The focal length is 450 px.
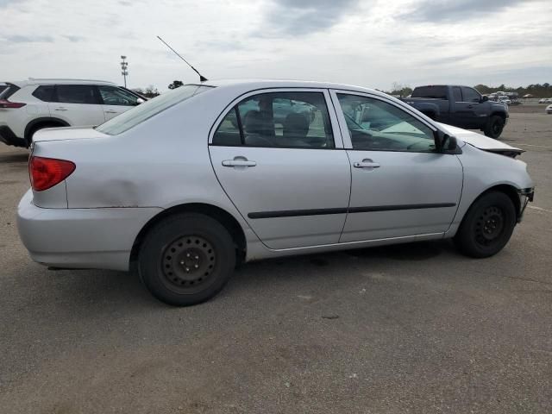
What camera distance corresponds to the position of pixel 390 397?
93.3 inches

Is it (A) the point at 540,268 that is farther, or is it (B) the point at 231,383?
(A) the point at 540,268

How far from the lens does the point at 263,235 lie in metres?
3.43

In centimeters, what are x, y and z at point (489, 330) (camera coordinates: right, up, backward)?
(143, -83, -304)

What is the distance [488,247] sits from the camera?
4.38 m

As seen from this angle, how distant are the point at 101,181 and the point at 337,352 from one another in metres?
1.83

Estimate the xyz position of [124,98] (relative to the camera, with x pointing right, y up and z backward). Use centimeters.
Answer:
(-344, 246, -1030)

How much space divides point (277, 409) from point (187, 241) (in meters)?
1.37

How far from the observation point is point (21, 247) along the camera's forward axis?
4465 millimetres

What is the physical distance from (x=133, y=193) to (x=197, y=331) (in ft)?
3.29

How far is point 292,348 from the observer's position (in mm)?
2807

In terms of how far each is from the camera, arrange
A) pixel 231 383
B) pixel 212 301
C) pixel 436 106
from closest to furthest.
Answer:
pixel 231 383 → pixel 212 301 → pixel 436 106

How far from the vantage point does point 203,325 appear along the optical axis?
10.1 ft

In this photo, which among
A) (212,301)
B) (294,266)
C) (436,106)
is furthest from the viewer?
(436,106)

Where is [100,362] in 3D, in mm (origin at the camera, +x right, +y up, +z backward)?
(-1026, -910, -2648)

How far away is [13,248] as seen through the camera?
4.45 metres

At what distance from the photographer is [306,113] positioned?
3.55m

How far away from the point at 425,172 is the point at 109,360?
9.24 feet

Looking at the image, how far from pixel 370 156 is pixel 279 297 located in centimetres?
133

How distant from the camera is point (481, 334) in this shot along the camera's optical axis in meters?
3.00

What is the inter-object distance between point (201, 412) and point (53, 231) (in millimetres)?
1492

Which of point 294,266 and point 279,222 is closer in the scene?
point 279,222
